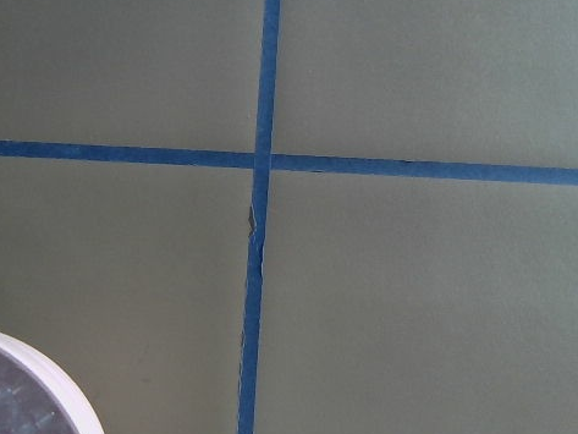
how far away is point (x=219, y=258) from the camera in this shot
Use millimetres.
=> 351
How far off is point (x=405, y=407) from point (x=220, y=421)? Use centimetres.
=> 11.3
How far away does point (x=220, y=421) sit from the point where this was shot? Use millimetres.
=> 345
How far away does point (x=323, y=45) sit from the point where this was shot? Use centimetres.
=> 36.0
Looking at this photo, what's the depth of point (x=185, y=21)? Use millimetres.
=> 360
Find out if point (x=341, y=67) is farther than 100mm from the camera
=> yes
